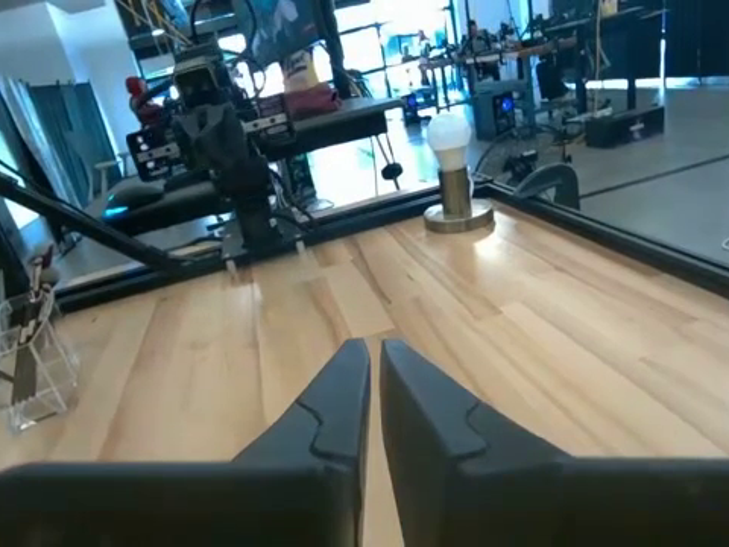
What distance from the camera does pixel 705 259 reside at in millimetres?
454

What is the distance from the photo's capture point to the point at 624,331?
0.408 m

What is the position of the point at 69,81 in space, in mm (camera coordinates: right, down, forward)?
(-2730, -1776, 4345)

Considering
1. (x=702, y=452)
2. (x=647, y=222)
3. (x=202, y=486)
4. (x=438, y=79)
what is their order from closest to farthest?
(x=202, y=486) < (x=702, y=452) < (x=647, y=222) < (x=438, y=79)

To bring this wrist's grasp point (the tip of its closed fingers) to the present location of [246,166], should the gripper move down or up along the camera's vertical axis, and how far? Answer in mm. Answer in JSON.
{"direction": "up", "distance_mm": 169}

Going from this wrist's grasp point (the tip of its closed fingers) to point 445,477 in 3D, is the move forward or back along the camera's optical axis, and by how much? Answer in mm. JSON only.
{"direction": "back", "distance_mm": 42}

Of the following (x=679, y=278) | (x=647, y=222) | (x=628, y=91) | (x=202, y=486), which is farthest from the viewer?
(x=628, y=91)

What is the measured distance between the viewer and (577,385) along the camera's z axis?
14.25 inches

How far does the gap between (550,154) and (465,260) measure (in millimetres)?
2811

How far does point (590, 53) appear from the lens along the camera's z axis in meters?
4.267

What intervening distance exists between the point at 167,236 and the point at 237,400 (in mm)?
710

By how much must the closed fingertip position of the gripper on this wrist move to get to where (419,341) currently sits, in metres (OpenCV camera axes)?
(0.047, 0.042, 0.342)

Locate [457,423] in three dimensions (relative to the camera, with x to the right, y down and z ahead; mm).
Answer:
(13, 21, 70)

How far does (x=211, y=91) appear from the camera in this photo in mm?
539

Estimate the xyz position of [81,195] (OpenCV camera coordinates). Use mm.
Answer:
(-2696, -745, 4487)

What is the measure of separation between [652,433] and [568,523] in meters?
0.321

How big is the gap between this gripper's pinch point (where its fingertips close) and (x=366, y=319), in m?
0.398

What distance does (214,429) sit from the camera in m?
0.389

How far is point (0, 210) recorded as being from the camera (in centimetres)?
64.7

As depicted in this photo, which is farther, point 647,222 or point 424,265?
point 647,222

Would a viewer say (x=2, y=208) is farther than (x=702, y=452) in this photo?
Yes

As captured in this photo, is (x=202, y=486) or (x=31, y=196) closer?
(x=202, y=486)

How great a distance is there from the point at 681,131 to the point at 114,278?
14.304ft

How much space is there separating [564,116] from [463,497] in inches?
177.82

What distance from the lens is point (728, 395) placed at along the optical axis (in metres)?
0.327

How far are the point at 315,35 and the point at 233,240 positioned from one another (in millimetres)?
496

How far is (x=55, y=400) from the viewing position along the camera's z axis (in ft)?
1.479
